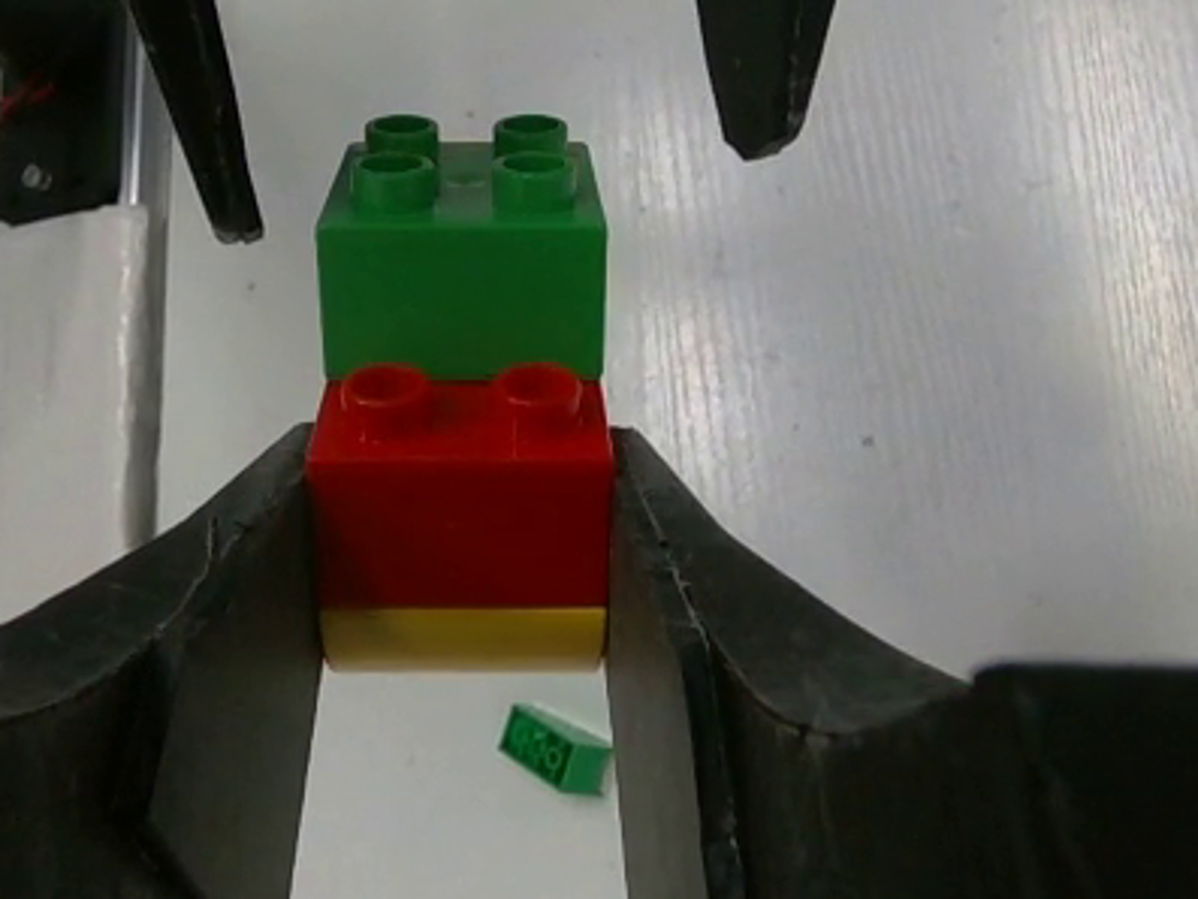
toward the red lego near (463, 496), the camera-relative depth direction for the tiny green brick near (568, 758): closer
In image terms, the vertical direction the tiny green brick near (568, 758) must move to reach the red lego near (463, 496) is up.
